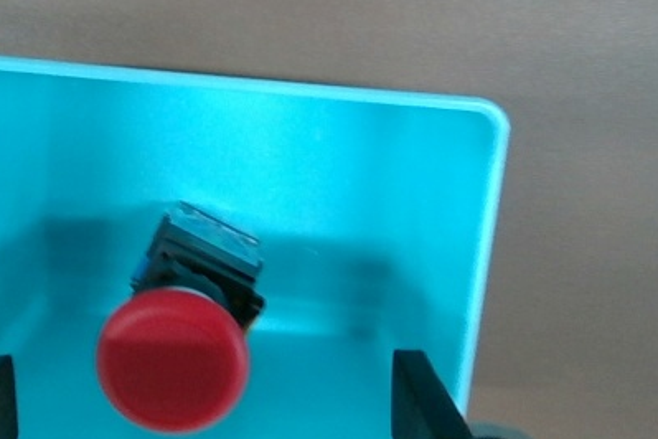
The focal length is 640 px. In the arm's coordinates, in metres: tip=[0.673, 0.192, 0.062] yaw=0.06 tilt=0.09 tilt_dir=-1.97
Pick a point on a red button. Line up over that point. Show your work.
Red button: pixel (170, 354)
Going straight down, the gripper lands at: (207, 367)
Gap right in the image ~ -0.008 m
Gap up in the image ~ 0.007 m
Image right, in the arm's axes = (cos(yaw), sin(yaw)) = (cos(0.06), sin(0.06)) = (0.998, 0.060)
Image up, in the arm's axes = (-sin(yaw), cos(yaw)) = (-0.060, 0.998)
Move = gap right * image right + gap up * image up = -0.008 * (0.998, 0.060) + 0.007 * (-0.060, 0.998) = (-0.008, 0.007) m
Target = tip + move = (0.673, 0.192) + (-0.008, 0.007) = (0.665, 0.199) m
Length of the move = sqrt((-0.008)**2 + 0.007**2) = 0.011 m
Already lined up (within 0.02 m)? 0.011 < 0.02, so yes
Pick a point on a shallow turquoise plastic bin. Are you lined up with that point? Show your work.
Shallow turquoise plastic bin: pixel (53, 164)
Going straight down, the gripper lands at: (207, 367)
Gap right in the image ~ -0.061 m
Gap up in the image ~ 0.038 m
Image right, in the arm's axes = (cos(yaw), sin(yaw)) = (cos(0.06), sin(0.06)) = (0.998, 0.060)
Image up, in the arm's axes = (-sin(yaw), cos(yaw)) = (-0.060, 0.998)
Move = gap right * image right + gap up * image up = -0.061 * (0.998, 0.060) + 0.038 * (-0.060, 0.998) = (-0.063, 0.034) m
Target = tip + move = (0.673, 0.192) + (-0.063, 0.034) = (0.610, 0.226) m
Length of the move = sqrt((-0.063)**2 + 0.034**2) = 0.072 m
Lined up (within 0.02 m)? 0.072 >= 0.02, so no
